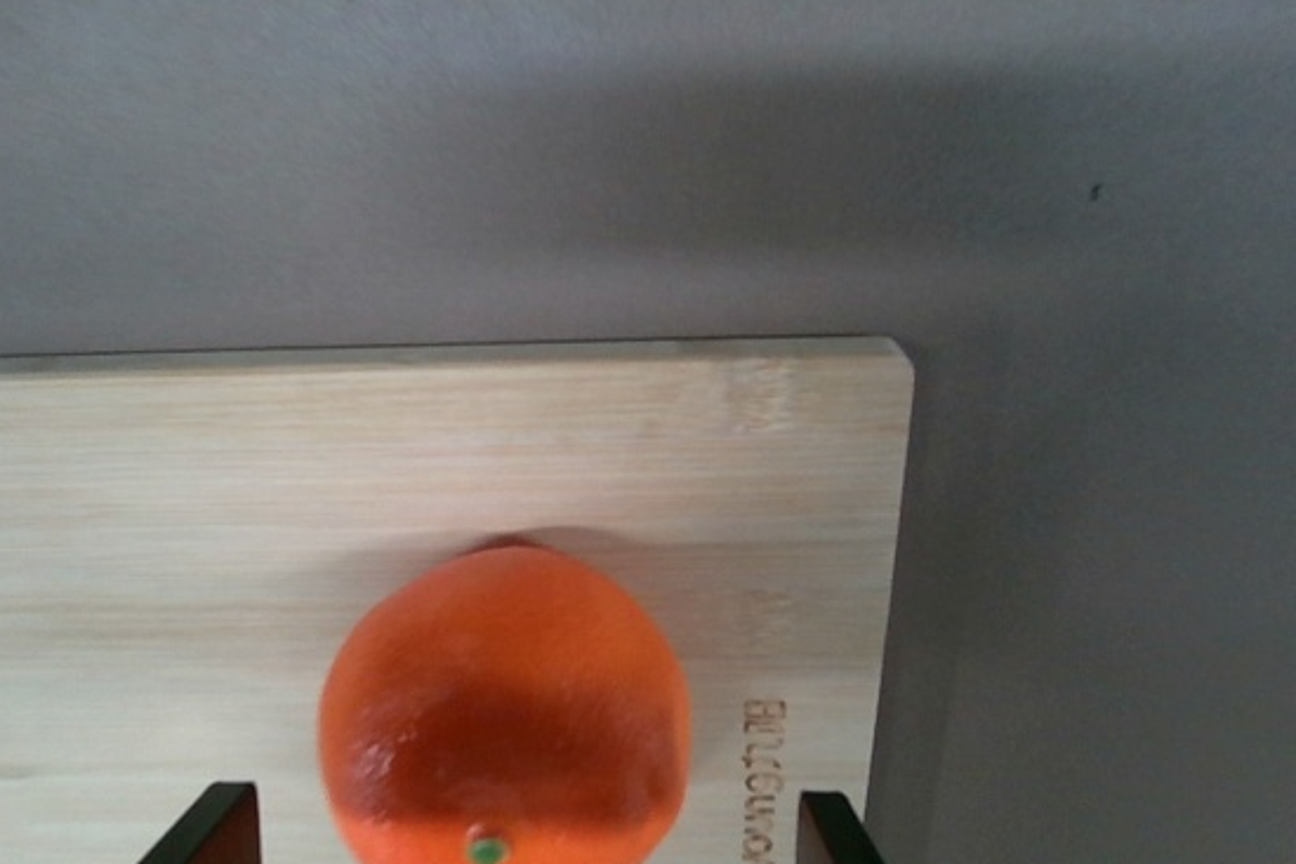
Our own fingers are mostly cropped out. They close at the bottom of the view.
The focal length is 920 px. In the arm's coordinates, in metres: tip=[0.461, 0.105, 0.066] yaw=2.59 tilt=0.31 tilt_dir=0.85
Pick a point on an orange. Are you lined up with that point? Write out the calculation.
Orange: at (503, 714)
Going straight down, the gripper lands at: (530, 835)
Error right in the picture ~ -0.005 m
Error up in the picture ~ 0.023 m
Picture right, in the arm's axes = (cos(yaw), sin(yaw)) = (cos(2.59), sin(2.59)) = (-0.852, 0.524)
Picture up, in the arm's axes = (-sin(yaw), cos(yaw)) = (-0.524, -0.852)
Move = error right * picture right + error up * picture up = -0.005 * (-0.852, 0.524) + 0.023 * (-0.524, -0.852) = (-0.008, -0.022) m
Target = tip + move = (0.461, 0.105) + (-0.008, -0.022) = (0.453, 0.083) m
Distance to move = sqrt((-0.008)**2 + (-0.022)**2) = 0.023 m
Lined up (within 0.02 m)? 0.023 >= 0.02, so no
